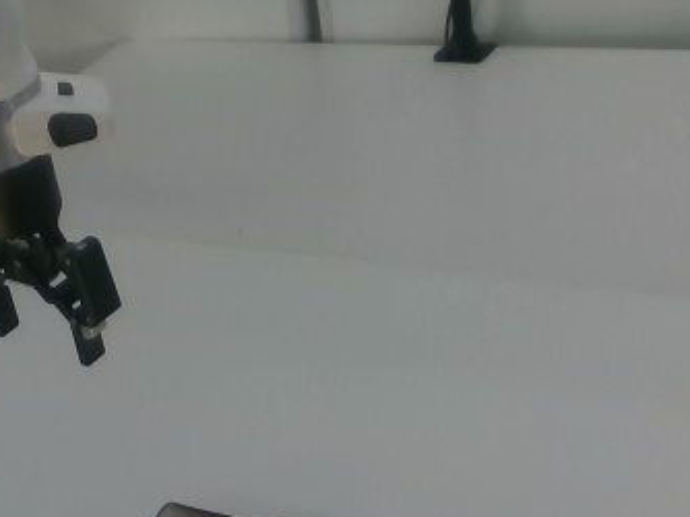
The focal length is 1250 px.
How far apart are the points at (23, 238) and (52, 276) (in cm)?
3.7
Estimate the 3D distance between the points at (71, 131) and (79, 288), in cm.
11.1
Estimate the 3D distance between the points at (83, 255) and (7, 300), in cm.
13.3
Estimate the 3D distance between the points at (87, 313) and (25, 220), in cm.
7.9
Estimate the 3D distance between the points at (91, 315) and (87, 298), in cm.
1.4
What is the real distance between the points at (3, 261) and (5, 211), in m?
0.070
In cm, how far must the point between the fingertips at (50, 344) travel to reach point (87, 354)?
5.0
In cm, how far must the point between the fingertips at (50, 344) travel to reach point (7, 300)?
5.1
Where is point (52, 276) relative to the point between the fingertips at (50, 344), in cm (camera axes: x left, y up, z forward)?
-0.8, 5.1, -5.6
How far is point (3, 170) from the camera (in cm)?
84.6
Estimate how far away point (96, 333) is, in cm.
91.3
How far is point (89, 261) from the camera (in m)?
0.871
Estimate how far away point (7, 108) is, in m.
0.814
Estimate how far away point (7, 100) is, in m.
0.812
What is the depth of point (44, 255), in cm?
88.1
